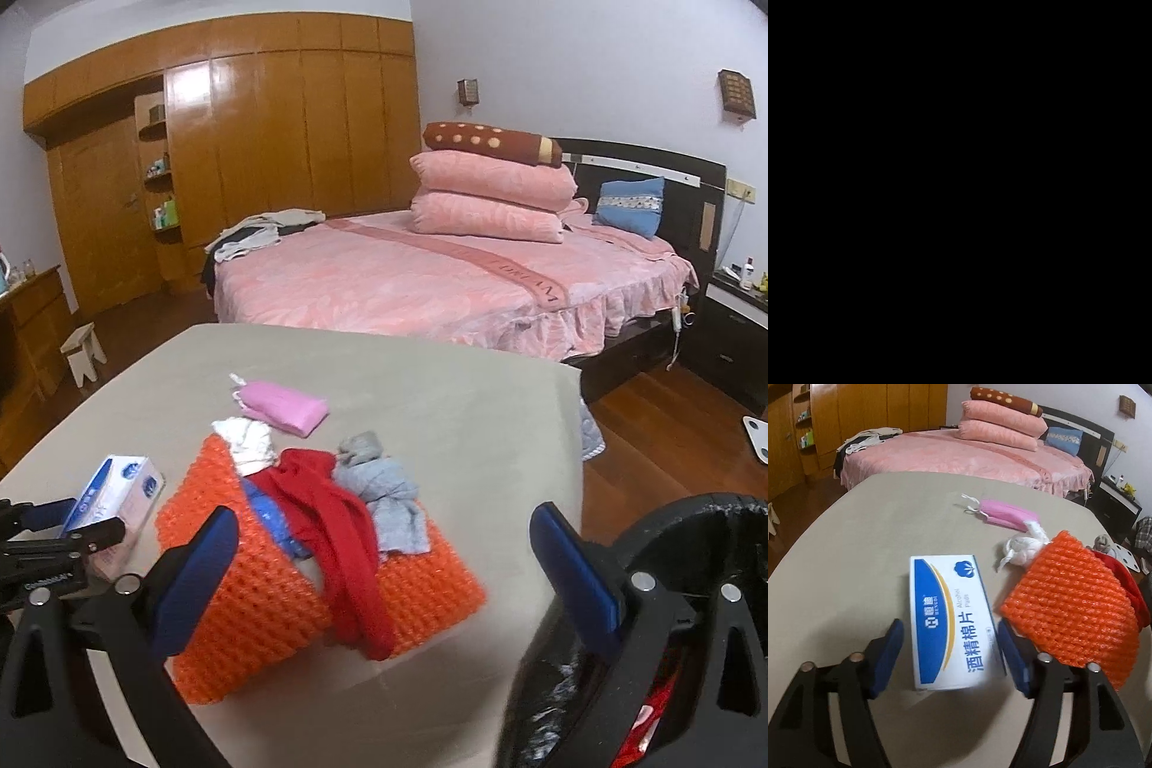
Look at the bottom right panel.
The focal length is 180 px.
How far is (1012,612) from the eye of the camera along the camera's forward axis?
5.80 inches

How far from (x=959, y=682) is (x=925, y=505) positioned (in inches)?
10.03

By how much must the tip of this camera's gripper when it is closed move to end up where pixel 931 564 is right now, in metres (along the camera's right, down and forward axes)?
(-0.016, -0.045, 0.012)

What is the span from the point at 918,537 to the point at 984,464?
580mm

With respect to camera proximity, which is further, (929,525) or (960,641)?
(929,525)

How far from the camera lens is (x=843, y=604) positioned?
5.87 inches

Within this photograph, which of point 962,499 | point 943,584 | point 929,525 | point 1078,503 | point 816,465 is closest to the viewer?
point 943,584

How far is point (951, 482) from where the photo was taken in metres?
0.336

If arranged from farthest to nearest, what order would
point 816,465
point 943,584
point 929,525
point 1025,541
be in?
1. point 816,465
2. point 929,525
3. point 1025,541
4. point 943,584

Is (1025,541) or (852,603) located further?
(1025,541)

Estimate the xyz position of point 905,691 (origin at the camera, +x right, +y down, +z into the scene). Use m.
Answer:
(-0.038, 0.085, 0.109)

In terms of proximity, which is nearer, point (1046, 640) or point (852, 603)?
point (1046, 640)

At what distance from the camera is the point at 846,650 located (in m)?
0.122

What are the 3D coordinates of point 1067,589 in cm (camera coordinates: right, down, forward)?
(9.0, 1.1, 13.2)

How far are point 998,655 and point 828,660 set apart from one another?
0.454ft

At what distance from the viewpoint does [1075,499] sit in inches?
45.52

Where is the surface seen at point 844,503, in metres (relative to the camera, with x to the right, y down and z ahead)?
(-0.219, -0.140, 0.276)

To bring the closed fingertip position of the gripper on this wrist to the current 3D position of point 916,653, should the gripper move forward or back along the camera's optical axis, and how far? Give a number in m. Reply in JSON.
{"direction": "back", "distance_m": 0.029}

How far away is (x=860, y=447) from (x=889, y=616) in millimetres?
1345

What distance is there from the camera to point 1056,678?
5.9 cm

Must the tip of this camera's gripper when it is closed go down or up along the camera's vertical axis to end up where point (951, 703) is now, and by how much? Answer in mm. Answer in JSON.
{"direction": "down", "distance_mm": 55}

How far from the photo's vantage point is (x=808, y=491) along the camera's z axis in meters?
1.609

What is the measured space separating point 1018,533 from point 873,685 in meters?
0.237

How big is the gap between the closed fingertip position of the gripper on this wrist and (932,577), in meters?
0.038

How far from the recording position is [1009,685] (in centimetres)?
11.8

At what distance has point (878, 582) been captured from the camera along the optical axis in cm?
16.9

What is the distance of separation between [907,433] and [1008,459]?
50.88 inches
